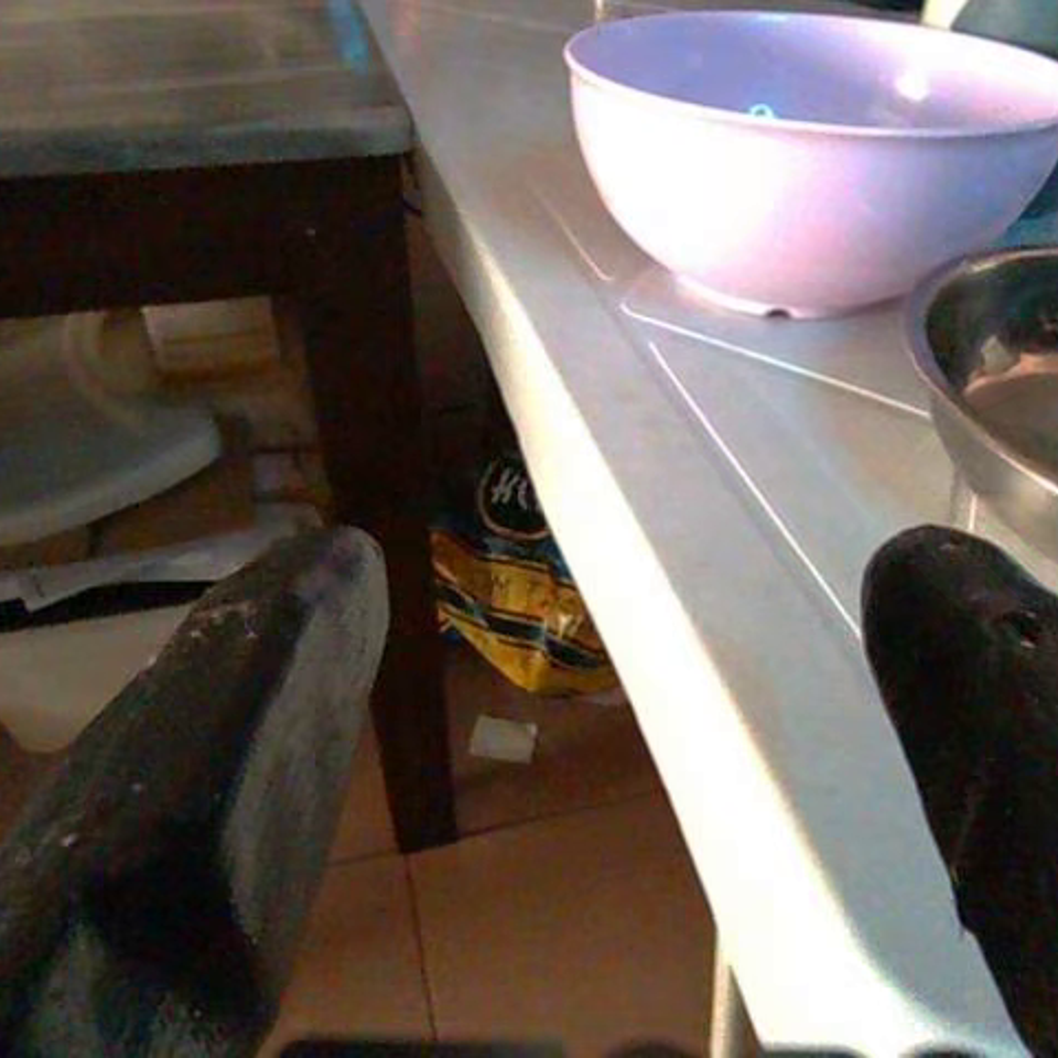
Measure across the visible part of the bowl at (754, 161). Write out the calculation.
True size ≈ 12.8 cm
Edge pixels: (583, 152), (1047, 179)
Size in pixels = √((1047 − 583)² + (179 − 152)²) = 465 px
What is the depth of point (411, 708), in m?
0.725
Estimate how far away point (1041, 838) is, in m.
0.067
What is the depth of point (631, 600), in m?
0.200
